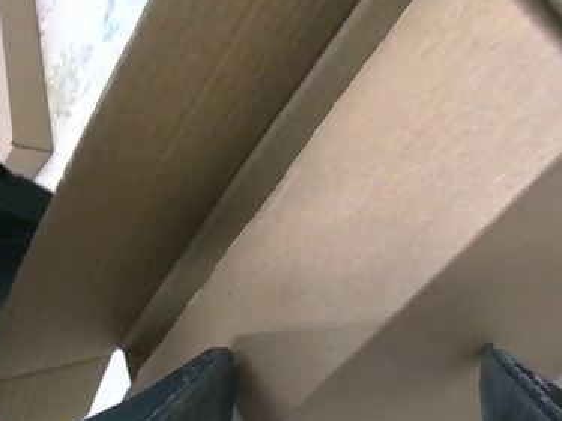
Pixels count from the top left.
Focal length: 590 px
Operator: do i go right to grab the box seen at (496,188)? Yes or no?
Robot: Yes.
